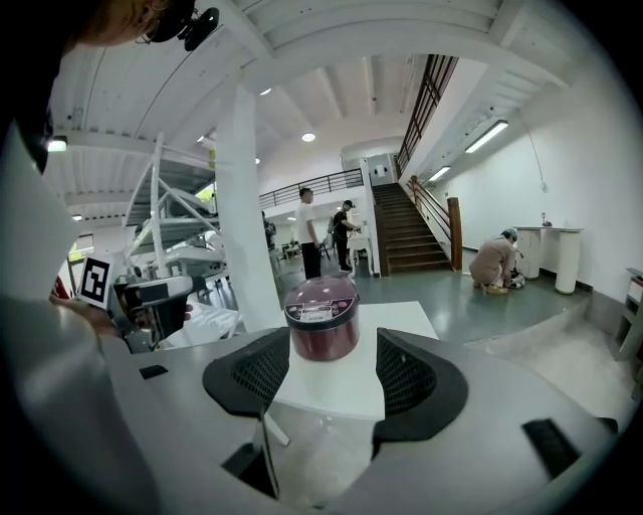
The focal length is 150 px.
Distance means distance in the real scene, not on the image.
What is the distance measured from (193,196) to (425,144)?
4009 millimetres

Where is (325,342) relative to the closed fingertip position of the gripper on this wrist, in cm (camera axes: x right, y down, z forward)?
(-0.3, 18.8, 28.5)

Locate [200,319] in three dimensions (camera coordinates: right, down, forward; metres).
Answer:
(-1.203, 0.590, 1.113)

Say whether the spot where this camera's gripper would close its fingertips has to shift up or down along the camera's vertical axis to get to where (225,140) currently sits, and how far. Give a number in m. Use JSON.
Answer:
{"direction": "up", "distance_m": 0.923}

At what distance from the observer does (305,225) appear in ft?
7.75

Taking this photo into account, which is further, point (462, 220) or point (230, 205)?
point (462, 220)

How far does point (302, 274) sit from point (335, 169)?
5.38 m

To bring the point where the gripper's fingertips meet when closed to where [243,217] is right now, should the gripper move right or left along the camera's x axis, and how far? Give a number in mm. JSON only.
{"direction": "left", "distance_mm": 590}

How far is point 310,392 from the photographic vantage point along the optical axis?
1.148 feet

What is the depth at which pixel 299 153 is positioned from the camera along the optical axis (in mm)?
6611

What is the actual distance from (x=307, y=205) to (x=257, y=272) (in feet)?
5.41

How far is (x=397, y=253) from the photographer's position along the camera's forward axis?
3056 mm

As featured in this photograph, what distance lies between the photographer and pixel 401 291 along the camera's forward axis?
203.9 centimetres

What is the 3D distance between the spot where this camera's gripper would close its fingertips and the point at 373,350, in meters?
0.50

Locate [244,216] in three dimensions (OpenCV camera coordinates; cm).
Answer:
(-59.3, -28.0, 97.4)

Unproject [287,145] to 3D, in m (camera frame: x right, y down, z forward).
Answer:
(-2.075, -5.638, 6.563)

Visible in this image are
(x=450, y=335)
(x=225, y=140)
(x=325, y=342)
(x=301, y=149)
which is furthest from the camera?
(x=301, y=149)

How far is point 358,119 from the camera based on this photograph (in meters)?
5.57

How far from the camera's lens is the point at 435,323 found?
122.9 centimetres

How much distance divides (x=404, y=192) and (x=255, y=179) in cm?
545.3

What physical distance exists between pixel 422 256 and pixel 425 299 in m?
1.36

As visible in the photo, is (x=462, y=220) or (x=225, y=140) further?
(x=462, y=220)

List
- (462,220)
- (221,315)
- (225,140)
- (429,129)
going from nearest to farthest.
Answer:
(225,140)
(221,315)
(429,129)
(462,220)

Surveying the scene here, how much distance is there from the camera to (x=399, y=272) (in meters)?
2.74

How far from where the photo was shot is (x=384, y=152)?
239.40 inches

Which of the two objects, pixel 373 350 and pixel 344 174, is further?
pixel 344 174

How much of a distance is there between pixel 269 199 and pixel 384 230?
22.458 feet
